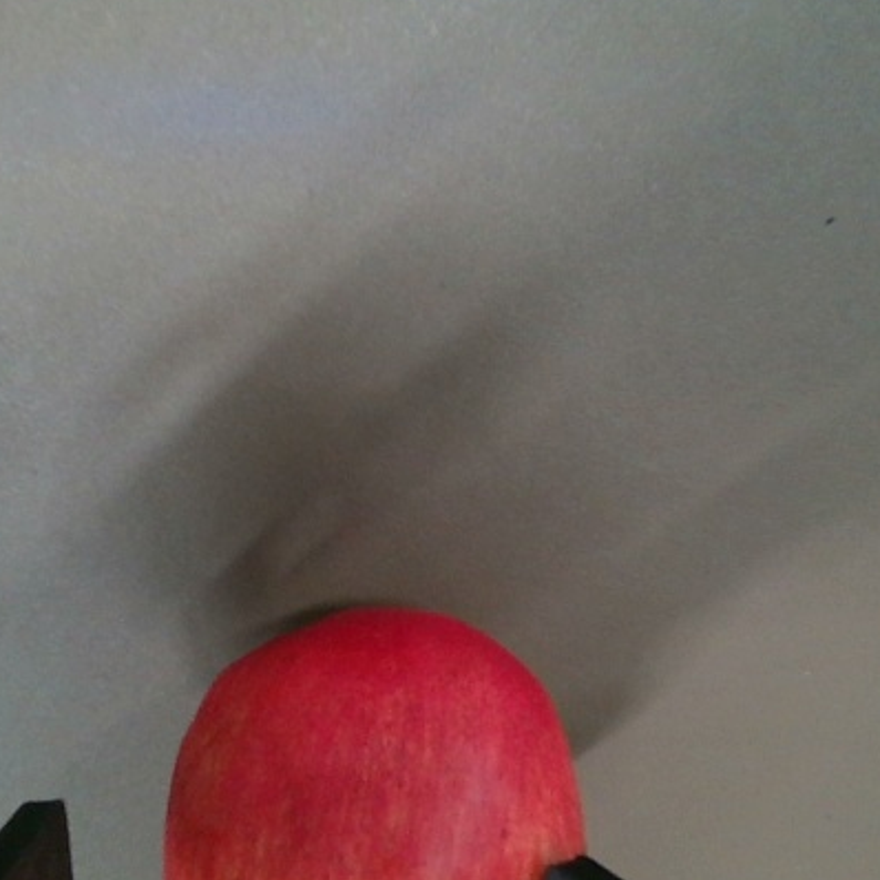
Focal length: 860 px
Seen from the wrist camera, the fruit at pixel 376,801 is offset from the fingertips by 1.0 cm right.
